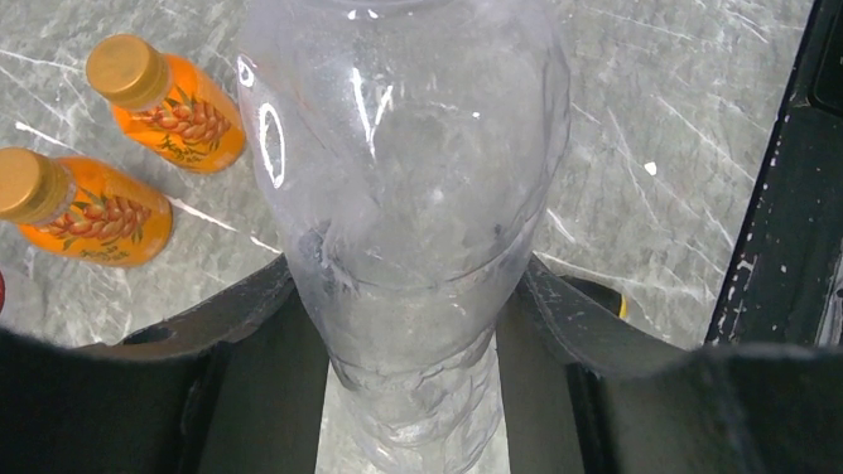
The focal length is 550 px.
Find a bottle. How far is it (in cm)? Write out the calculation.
Pixel: (174, 111)
Edge pixels: (88, 57), (242, 148)
Size in the image = √((242 − 88)² + (148 − 57)²) = 179 px
True size ≈ 11.8 cm
Distance from the camera = focal length × true size ÷ size in the image = 550 × 11.8 ÷ 179 = 36.3 cm
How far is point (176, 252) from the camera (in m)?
0.397
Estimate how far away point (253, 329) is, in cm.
8.0
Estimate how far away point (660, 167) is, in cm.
40.1
